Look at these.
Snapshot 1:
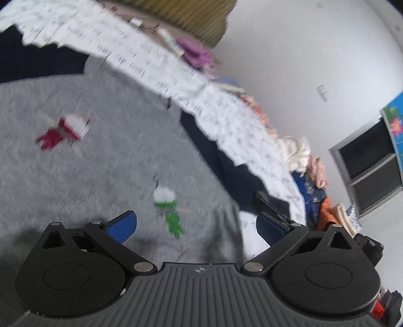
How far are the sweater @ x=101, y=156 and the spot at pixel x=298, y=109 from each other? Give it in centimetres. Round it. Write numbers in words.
Two hundred two centimetres

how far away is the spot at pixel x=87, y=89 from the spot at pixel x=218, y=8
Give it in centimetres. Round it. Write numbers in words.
One hundred fifty-six centimetres

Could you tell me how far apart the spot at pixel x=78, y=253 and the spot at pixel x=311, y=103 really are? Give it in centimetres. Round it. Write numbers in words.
Two hundred fourteen centimetres

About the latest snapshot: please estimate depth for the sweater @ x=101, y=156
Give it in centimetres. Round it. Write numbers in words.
Eighteen centimetres

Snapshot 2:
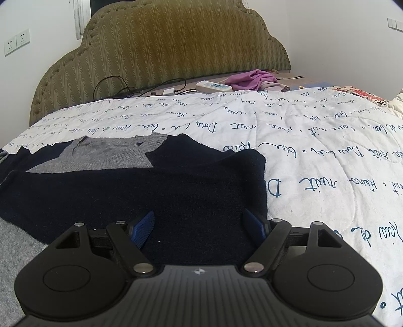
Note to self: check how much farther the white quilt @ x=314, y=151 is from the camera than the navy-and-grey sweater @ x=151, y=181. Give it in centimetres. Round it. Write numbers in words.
Five centimetres

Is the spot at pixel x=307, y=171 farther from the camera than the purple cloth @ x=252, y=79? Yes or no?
No

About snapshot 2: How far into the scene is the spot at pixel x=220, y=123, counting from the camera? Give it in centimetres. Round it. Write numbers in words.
Thirty centimetres

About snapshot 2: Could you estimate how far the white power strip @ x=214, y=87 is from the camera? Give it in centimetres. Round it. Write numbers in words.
Seventy centimetres

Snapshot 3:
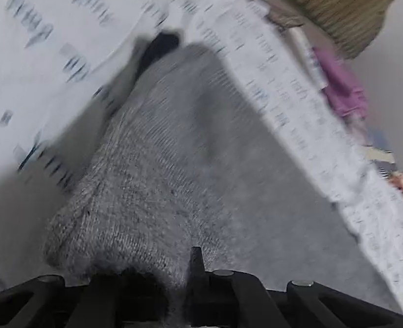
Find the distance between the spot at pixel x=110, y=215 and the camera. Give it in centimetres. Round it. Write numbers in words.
Thirteen centimetres

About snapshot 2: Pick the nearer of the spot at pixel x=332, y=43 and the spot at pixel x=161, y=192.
The spot at pixel x=161, y=192

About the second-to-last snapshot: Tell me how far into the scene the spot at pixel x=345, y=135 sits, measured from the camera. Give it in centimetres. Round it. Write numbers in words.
Twenty-two centimetres

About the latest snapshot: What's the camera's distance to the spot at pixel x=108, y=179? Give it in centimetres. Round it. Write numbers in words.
Fourteen centimetres

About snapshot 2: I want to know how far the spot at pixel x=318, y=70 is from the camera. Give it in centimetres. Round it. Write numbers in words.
One hundred thirty-two centimetres

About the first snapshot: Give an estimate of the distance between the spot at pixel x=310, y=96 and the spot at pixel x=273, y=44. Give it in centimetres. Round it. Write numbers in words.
Sixty-seven centimetres

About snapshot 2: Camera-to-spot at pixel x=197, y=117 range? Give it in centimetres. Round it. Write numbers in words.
Thirty-three centimetres

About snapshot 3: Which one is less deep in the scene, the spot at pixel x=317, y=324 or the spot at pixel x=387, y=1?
The spot at pixel x=317, y=324

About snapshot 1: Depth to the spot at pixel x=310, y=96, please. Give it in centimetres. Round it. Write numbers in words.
One hundred sixty-two centimetres

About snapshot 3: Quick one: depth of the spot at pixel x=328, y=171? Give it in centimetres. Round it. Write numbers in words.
Forty-eight centimetres

